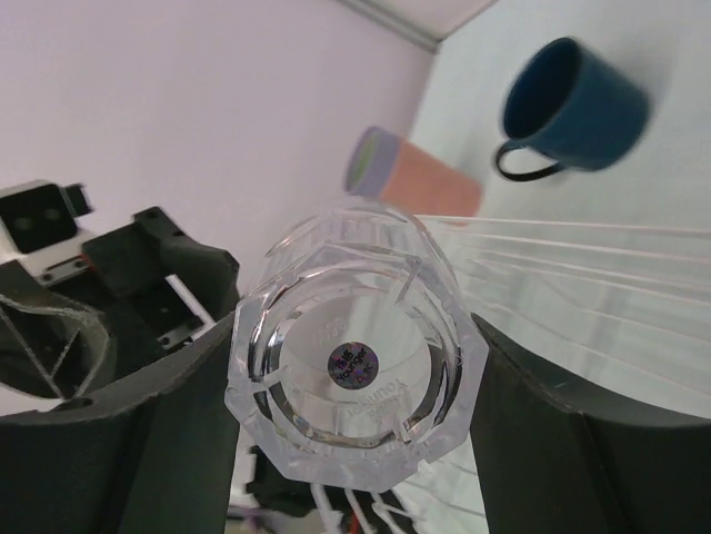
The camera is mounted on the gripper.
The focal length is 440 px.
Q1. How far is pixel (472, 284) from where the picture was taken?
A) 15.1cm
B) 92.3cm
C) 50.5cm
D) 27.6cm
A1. C) 50.5cm

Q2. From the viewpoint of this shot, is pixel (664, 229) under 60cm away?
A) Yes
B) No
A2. A) Yes

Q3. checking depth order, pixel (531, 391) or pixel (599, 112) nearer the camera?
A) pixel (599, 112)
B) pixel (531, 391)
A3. B) pixel (531, 391)

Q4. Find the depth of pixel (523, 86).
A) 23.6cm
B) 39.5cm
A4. B) 39.5cm

